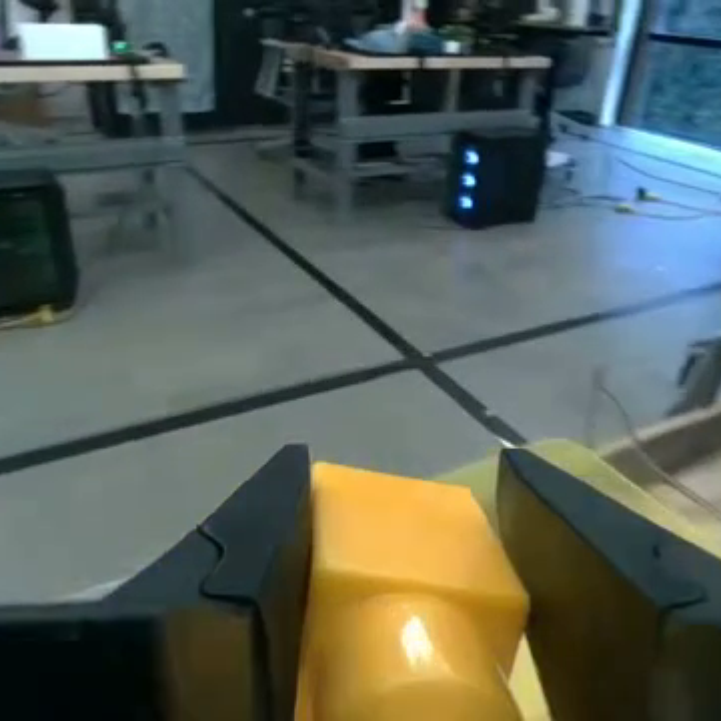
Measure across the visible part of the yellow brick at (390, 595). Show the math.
True size ≈ 2.8 cm
Edge pixels: (309, 591), (527, 604)
Size in pixels = √((527 − 309)² + (604 − 591)²) = 218 px
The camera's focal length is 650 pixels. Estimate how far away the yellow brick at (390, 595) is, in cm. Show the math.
Distance = focal length × true size ÷ size in pixels = 650 × 2.8 ÷ 218 = 8.3 cm
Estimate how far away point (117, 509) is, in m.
1.615
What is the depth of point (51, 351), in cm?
226.5
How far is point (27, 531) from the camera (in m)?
1.537
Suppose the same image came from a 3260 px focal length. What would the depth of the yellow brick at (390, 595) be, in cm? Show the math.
Distance = focal length × true size ÷ size in pixels = 3260 × 2.8 ÷ 218 = 41.9 cm
